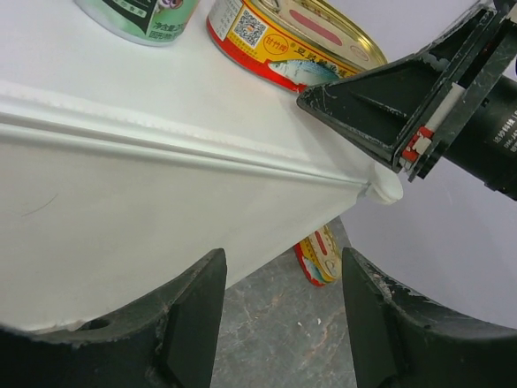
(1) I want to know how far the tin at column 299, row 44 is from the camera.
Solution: ~22.5cm
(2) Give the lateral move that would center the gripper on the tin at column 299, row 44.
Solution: right: 1.1cm
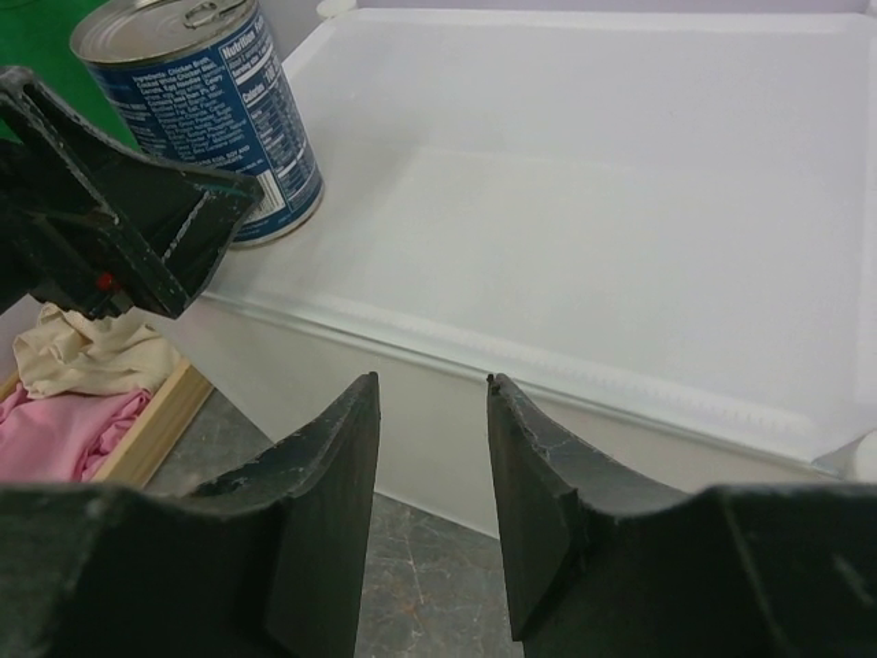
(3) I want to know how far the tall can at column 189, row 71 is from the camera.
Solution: ~22.5cm
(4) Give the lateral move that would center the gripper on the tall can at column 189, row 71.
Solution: left: 10.3cm
